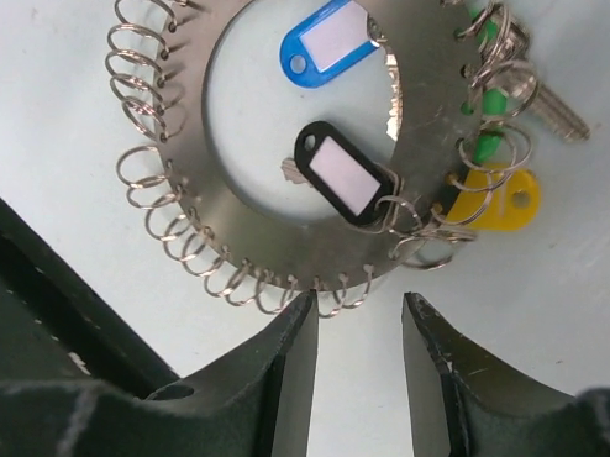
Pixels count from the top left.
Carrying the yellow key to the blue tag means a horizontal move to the left in the frame.
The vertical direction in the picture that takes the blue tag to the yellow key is down.
